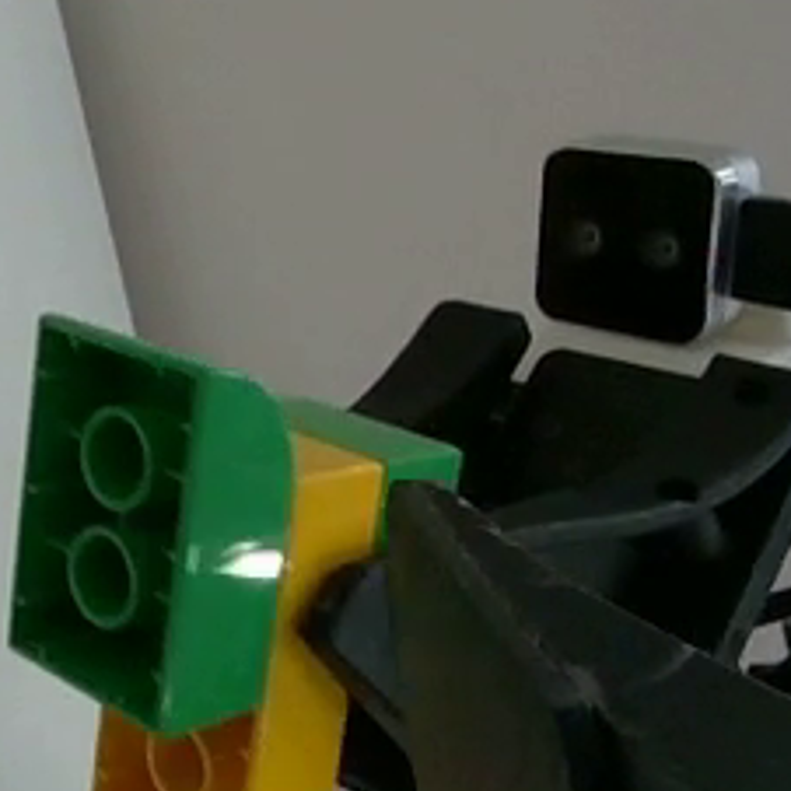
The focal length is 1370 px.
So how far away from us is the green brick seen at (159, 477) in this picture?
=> 17.1 cm
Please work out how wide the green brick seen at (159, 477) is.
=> 3.7 cm
